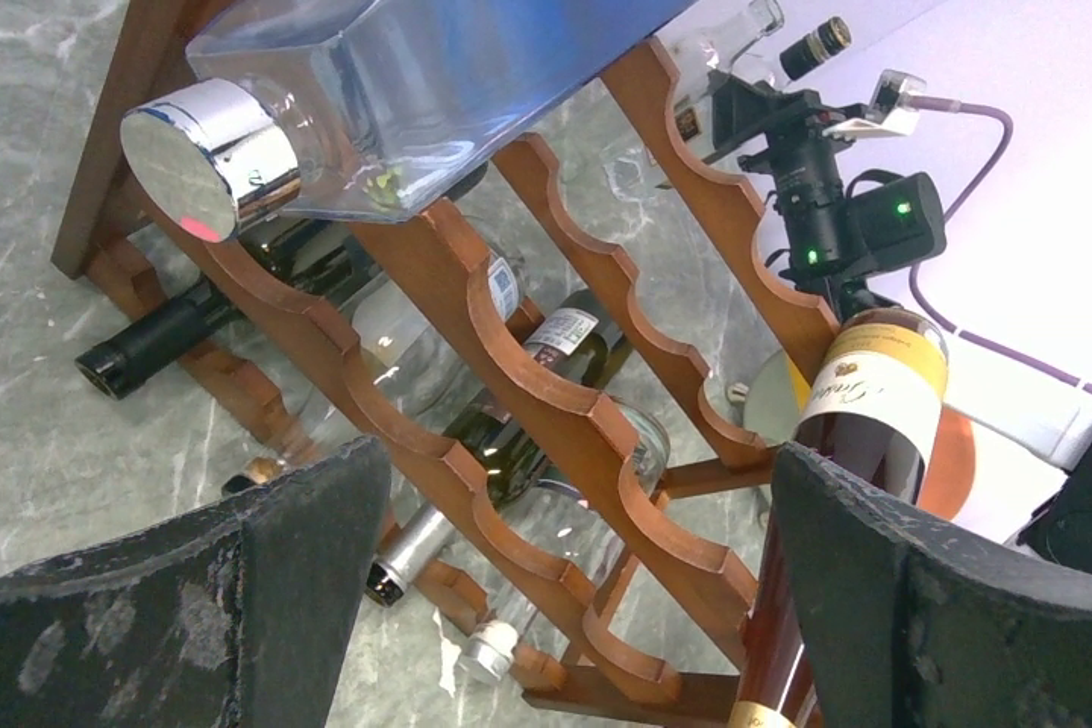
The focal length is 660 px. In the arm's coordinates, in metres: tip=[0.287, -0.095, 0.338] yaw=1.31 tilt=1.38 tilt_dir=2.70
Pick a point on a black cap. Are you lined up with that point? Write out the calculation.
Black cap: at (385, 592)
Going straight down, the gripper lands at: (190, 563)
Offset right in the image ~ 0.100 m
Offset up in the image ~ -0.010 m
Image right, in the arm's axes = (cos(yaw), sin(yaw)) = (cos(1.31), sin(1.31)) = (0.258, 0.966)
Image up, in the arm's axes = (-sin(yaw), cos(yaw)) = (-0.966, 0.258)
Move = offset right * image right + offset up * image up = 0.100 * (0.258, 0.966) + (-0.010) * (-0.966, 0.258) = (0.035, 0.094) m
Target = tip + move = (0.287, -0.095) + (0.035, 0.094) = (0.322, -0.001) m
Length of the move = sqrt(0.035**2 + 0.094**2) = 0.100 m
Lined up (within 0.02 m)? 0.100 >= 0.02, so no
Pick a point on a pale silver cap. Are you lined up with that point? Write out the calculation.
Pale silver cap: at (211, 158)
Going straight down, the gripper lands at: (190, 563)
Offset right in the image ~ -0.080 m, ignoring height (the point only appears right of the landing spot because of the viewpoint)
Offset up in the image ~ 0.056 m
Image right, in the arm's axes = (cos(yaw), sin(yaw)) = (cos(1.31), sin(1.31)) = (0.258, 0.966)
Image up, in the arm's axes = (-sin(yaw), cos(yaw)) = (-0.966, 0.258)
Move = offset right * image right + offset up * image up = -0.080 * (0.258, 0.966) + 0.056 * (-0.966, 0.258) = (-0.075, -0.063) m
Target = tip + move = (0.287, -0.095) + (-0.075, -0.063) = (0.212, -0.158) m
Length of the move = sqrt((-0.075)**2 + (-0.063)**2) = 0.098 m
Lined up (within 0.02 m)? 0.098 >= 0.02, so no
